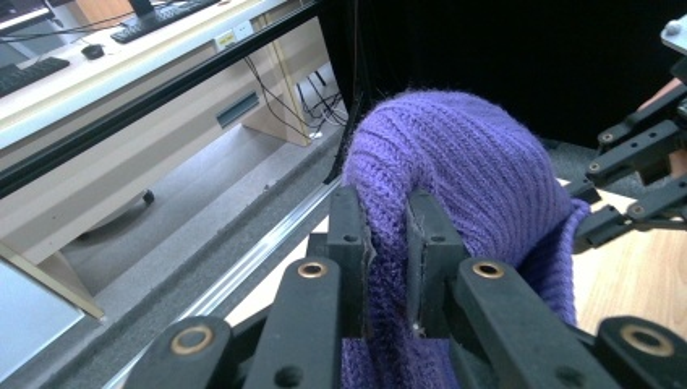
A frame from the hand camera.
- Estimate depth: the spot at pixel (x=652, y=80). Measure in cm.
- It's 101.2 cm away.
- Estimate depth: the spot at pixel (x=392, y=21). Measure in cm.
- It's 143.4 cm away.
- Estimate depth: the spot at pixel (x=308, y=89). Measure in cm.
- It's 224.1 cm away.
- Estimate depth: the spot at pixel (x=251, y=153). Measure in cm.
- It's 186.2 cm away.
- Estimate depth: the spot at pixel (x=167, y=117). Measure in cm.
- It's 125.9 cm away.
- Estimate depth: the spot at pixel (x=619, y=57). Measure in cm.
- It's 102.4 cm away.
